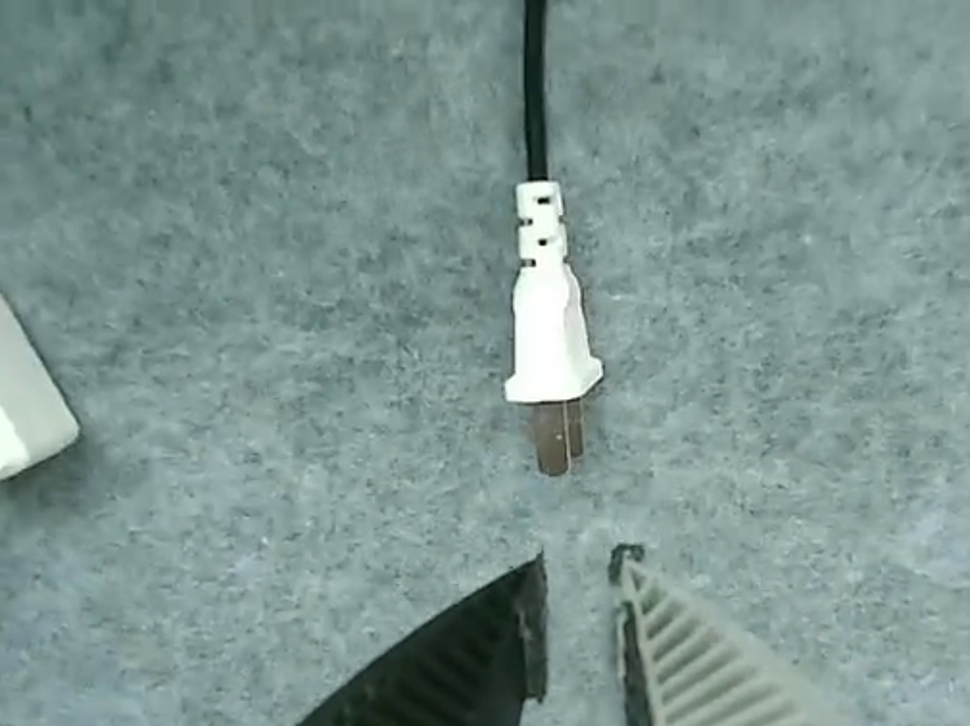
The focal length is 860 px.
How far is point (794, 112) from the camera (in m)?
0.154
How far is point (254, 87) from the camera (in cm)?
15.8
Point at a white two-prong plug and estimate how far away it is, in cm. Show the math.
Pixel: (559, 369)
Opposite edges: (554, 183), (554, 400)
Span in the image = 400 − 183 = 217 px
Physical span ≈ 3.9 cm
Depth = focal length × physical span / span in the image = 860 × 3.9 / 217 = 15.5 cm
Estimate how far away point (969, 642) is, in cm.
19.5
